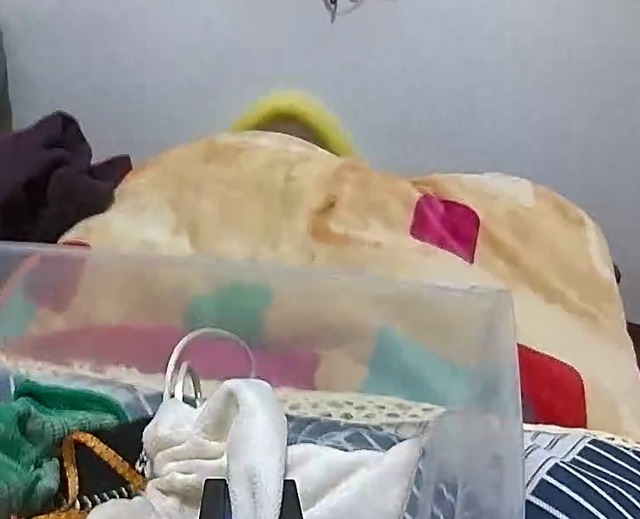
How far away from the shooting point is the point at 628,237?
1414 mm

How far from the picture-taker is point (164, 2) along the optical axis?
4.344 feet

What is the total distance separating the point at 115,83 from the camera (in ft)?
4.758

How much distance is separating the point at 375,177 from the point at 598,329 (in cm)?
33.2

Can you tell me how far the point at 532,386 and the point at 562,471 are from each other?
0.261 metres

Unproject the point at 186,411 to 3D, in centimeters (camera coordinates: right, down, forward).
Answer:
(-3.5, 4.0, 13.4)

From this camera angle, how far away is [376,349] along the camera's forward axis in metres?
0.202

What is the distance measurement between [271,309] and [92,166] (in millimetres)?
629

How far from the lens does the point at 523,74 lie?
4.204 feet

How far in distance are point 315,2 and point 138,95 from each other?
578 millimetres

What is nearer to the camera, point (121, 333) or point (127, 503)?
point (127, 503)

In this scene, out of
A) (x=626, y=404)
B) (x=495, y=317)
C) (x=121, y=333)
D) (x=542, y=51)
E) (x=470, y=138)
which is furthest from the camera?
(x=470, y=138)

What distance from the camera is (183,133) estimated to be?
1.504m

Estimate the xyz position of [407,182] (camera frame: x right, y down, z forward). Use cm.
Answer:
(11.5, -10.3, 68.9)

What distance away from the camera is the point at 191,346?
0.221 metres

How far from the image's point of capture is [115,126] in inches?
59.57

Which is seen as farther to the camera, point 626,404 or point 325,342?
point 626,404

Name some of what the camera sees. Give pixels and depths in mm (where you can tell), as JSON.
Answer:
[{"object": "white drawstring pouch", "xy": [257, 487], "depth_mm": 101}, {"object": "clear plastic bin", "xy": [473, 401]}]
